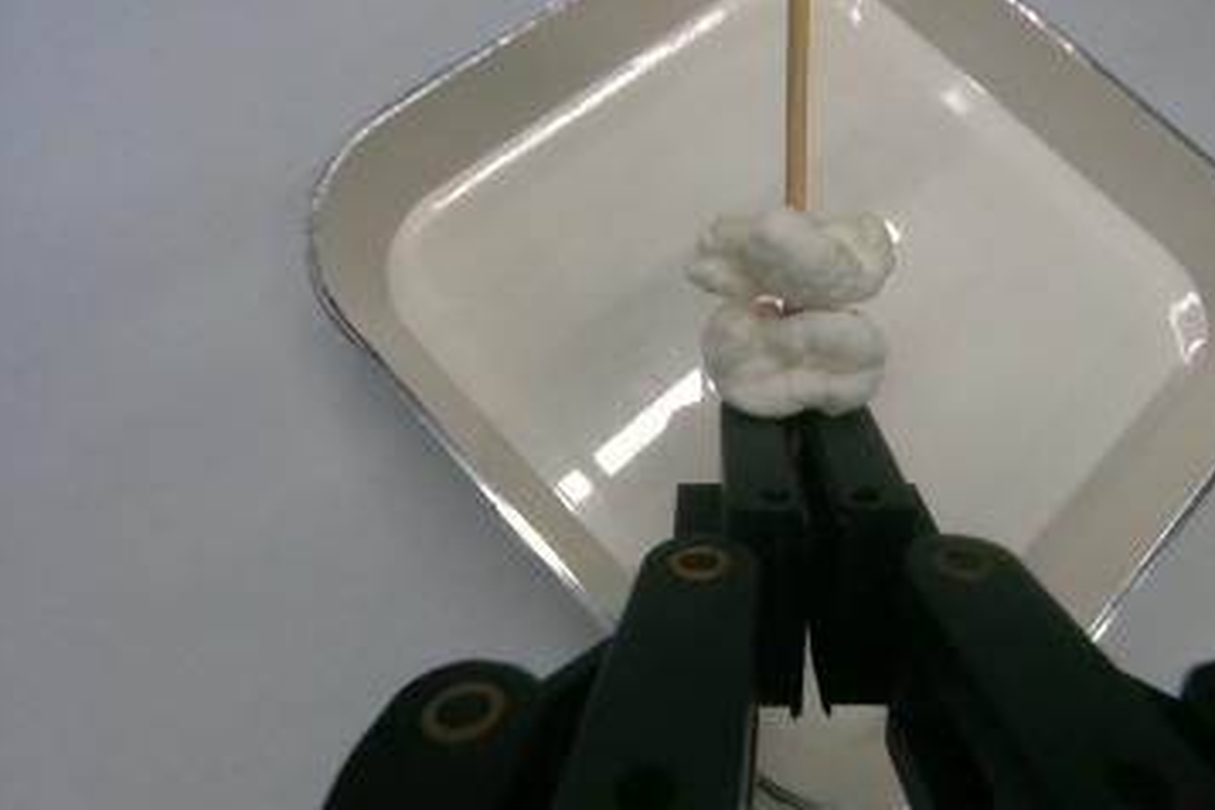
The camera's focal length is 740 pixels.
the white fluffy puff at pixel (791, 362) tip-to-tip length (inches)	1.0
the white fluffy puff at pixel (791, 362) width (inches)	0.5
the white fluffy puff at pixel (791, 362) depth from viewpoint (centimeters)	9.8
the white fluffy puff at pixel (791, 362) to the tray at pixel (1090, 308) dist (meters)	0.094
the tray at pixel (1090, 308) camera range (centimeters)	15.8
